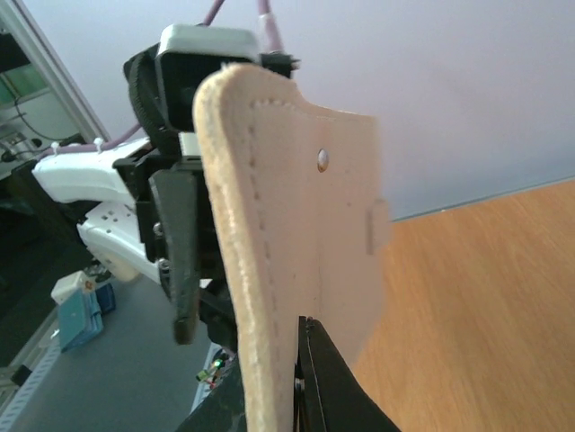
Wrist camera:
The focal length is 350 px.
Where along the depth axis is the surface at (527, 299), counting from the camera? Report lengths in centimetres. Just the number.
43.5
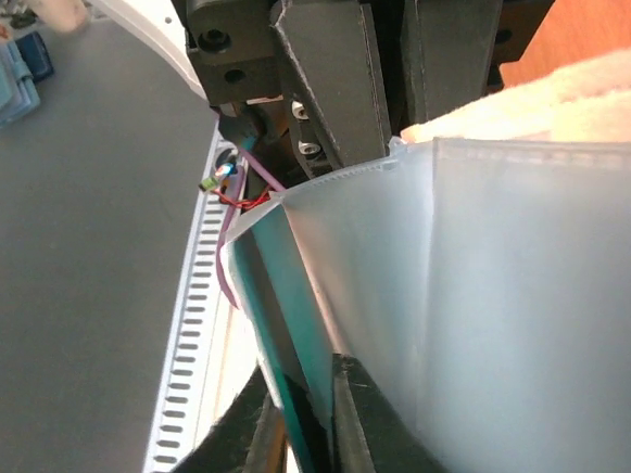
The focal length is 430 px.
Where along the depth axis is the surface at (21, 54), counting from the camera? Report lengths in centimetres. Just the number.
55.3
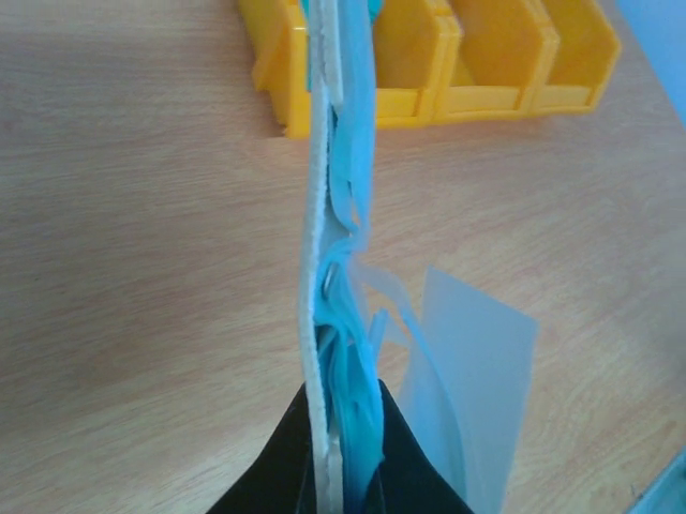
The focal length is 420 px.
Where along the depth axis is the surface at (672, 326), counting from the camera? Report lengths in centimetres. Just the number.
43.1
